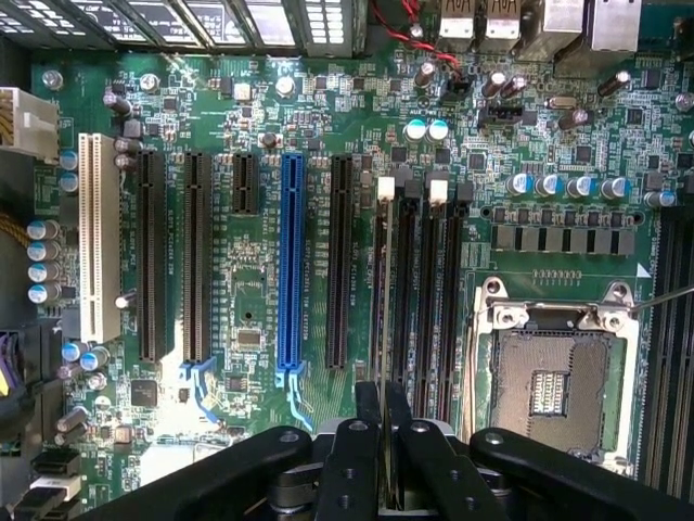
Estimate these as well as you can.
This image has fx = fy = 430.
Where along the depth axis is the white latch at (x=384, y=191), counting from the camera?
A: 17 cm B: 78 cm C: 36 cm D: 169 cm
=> A: 17 cm
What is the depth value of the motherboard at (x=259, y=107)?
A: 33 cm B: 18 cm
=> B: 18 cm
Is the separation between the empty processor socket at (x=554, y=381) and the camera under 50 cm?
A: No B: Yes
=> B: Yes
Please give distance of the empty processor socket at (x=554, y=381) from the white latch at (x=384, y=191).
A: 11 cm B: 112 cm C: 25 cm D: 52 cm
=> A: 11 cm
